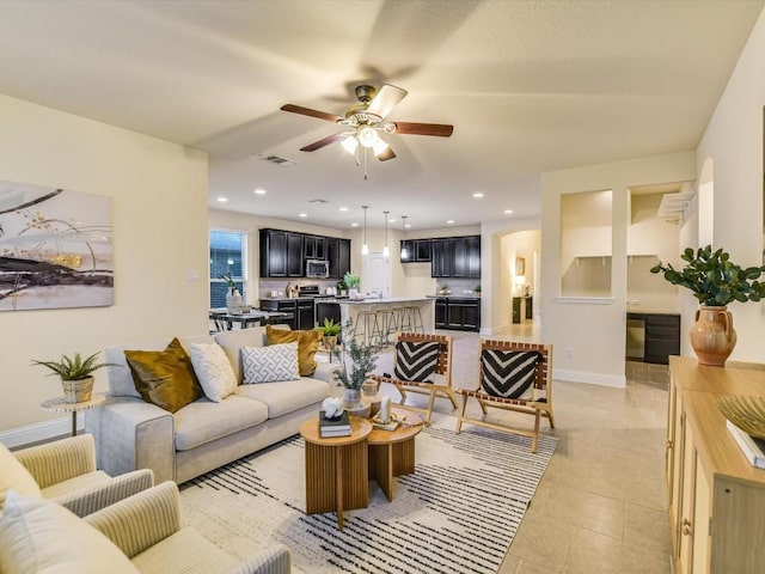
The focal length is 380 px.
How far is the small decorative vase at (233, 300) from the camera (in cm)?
603.9
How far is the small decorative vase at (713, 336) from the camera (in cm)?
191.9
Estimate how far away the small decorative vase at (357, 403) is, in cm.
241.2
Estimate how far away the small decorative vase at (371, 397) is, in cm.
263.9
